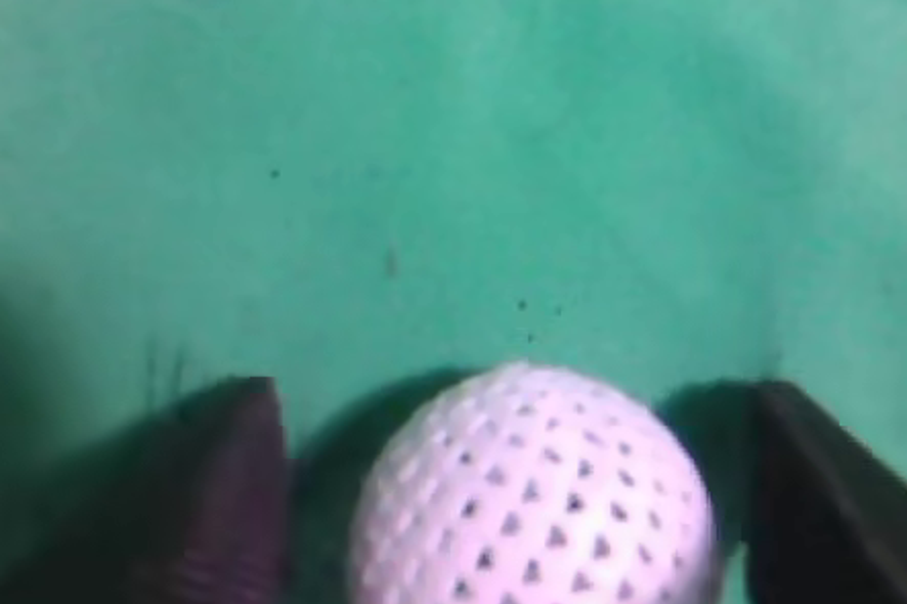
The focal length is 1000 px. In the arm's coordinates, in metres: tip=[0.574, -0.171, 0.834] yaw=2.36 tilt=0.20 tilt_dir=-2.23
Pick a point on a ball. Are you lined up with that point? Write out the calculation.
Ball: at (535, 537)
Spot straight below the gripper: (506, 370)
Offset right in the image ≈ 0.002 m
Offset up in the image ≈ -0.006 m
Image right, in the arm's axes = (cos(yaw), sin(yaw)) = (cos(2.36), sin(2.36)) = (-0.710, 0.704)
Image up, in the arm's axes = (-sin(yaw), cos(yaw)) = (-0.704, -0.710)
Move = offset right * image right + offset up * image up = 0.002 * (-0.710, 0.704) + (-0.006) * (-0.704, -0.710) = (0.003, 0.006) m
Target = tip + move = (0.574, -0.171) + (0.003, 0.006) = (0.577, -0.165) m
Length of the move = sqrt(0.003^2 + 0.006^2) = 0.007 m
Lined up (within 0.02 m)? 0.007 < 0.02, so yes
